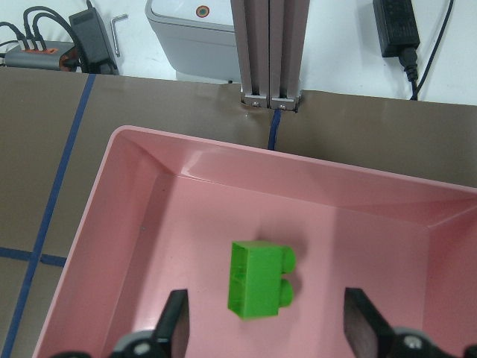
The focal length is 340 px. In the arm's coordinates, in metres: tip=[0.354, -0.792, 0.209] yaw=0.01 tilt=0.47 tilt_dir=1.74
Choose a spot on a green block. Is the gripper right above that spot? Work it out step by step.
Green block: pixel (258, 291)
Where the gripper would land: (270, 308)
Error right in the picture ≈ -0.009 m
Error up in the picture ≈ 0.014 m
Picture right, in the arm's axes = (cos(yaw), sin(yaw)) = (cos(0.01), sin(0.01)) = (1.000, 0.010)
Picture up, in the arm's axes = (-sin(yaw), cos(yaw)) = (-0.010, 1.000)
Move = error right × picture right + error up × picture up = -0.009 × (1.000, 0.010) + 0.014 × (-0.010, 1.000) = (-0.009, 0.014) m
New position = tip + move = (0.354, -0.792) + (-0.009, 0.014) = (0.345, -0.778) m
Distance to move = √((-0.009)² + 0.014²) = 0.017 m
Lined up (within 0.02 m)? 0.017 < 0.02, so yes
